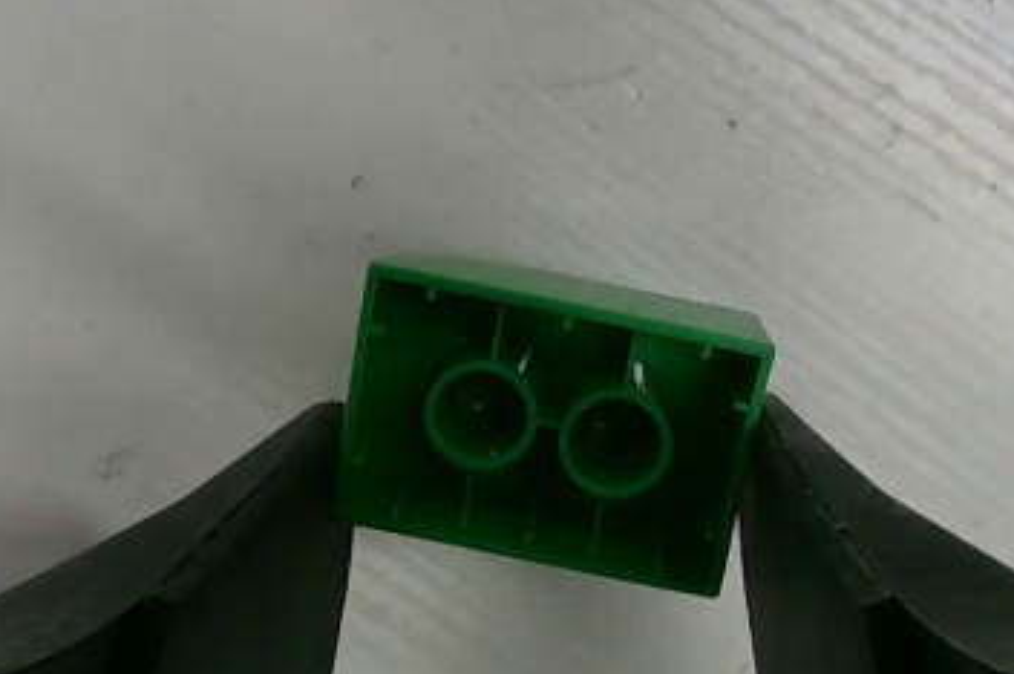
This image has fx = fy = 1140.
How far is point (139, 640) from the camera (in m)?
0.078
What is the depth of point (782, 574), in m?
0.114
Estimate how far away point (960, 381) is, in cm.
18.0
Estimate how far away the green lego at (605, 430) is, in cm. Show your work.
Actual size ~ 4.6 cm
Edges: (351, 378), (745, 460)
Size in the image = sqrt((745 - 351)**2 + (460 - 378)**2) = 402 px
Depth = focal length * actual size / size in the image = 1140 * 4.6 / 402 = 13.0 cm
